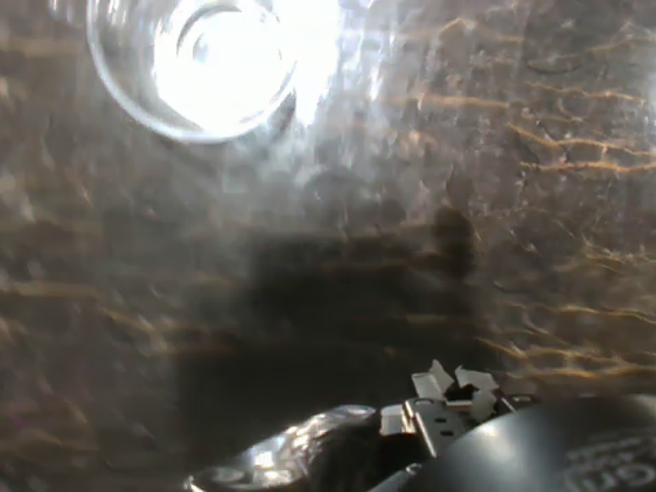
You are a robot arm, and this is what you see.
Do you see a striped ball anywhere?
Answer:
no
Where in the image can you see the cup?
Answer:
<190, 62>
